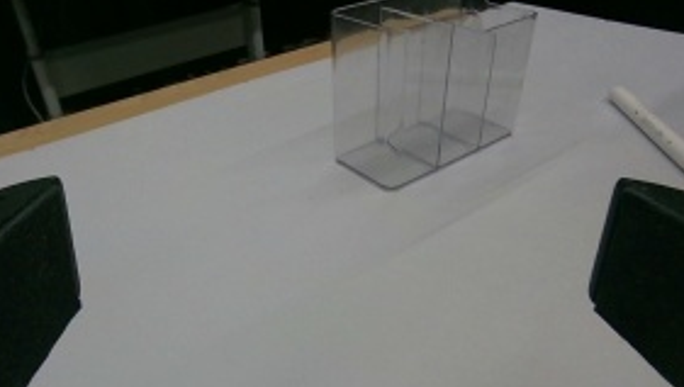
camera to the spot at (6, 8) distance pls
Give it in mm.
1624 mm
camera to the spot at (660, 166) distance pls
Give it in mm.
364 mm
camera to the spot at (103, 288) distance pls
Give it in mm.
277 mm
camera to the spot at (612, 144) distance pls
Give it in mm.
393 mm
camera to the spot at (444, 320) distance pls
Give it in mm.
253 mm
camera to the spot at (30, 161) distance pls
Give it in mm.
404 mm
